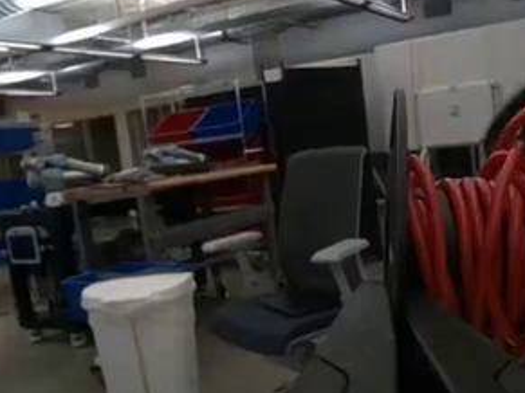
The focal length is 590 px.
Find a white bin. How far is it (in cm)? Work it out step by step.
Position in the image: (139, 307)
Edge pixels: (100, 355), (195, 348)
Apparent span = √((195 - 100)² + (355 - 348)²) = 95 px
True span ≈ 38.0 cm
Depth = focal length × true span / apparent span = 590 × 38.0 / 95 = 236.0 cm
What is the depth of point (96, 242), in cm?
361.2
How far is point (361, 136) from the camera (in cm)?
486.4
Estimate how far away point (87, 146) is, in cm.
564.4
